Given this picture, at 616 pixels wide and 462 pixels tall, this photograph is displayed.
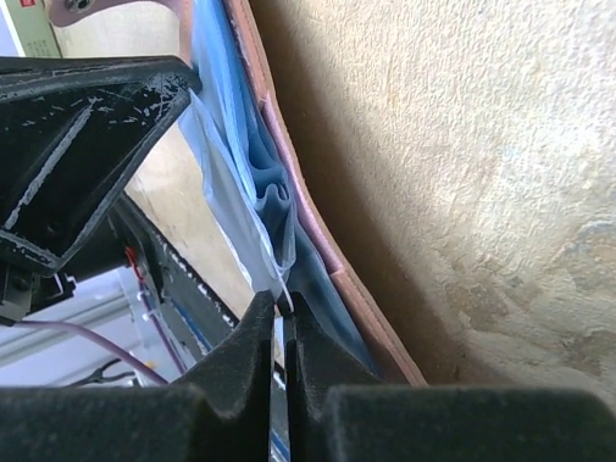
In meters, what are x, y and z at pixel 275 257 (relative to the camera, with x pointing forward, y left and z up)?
(0.125, 0.009, -0.007)

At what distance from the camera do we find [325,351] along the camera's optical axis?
0.094 metres

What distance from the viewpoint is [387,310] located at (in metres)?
0.131

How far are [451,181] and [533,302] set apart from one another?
27 millimetres

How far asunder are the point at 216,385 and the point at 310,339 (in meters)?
0.030

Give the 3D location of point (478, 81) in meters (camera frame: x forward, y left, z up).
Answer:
(0.081, -0.028, 0.025)

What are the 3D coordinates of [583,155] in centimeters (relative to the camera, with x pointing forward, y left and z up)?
(7.1, -4.0, 1.1)

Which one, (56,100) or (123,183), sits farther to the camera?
(123,183)

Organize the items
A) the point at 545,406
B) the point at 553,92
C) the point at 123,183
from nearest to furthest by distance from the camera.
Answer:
1. the point at 545,406
2. the point at 553,92
3. the point at 123,183

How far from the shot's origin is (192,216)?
0.272m

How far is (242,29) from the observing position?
11.8 centimetres

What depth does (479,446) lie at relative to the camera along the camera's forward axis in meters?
0.032

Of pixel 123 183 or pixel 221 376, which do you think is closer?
pixel 221 376

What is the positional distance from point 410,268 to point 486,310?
22 millimetres

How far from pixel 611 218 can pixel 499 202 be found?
1.9 cm

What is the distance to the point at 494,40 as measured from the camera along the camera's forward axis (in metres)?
0.077

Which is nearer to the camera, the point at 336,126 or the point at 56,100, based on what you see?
the point at 336,126

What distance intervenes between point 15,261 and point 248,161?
0.094 meters

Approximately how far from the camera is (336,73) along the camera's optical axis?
113 millimetres

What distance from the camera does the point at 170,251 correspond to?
35.2 cm

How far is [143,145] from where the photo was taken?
0.536 ft

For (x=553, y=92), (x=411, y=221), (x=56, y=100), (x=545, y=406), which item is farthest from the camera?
(x=56, y=100)

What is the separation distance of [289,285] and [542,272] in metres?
0.065
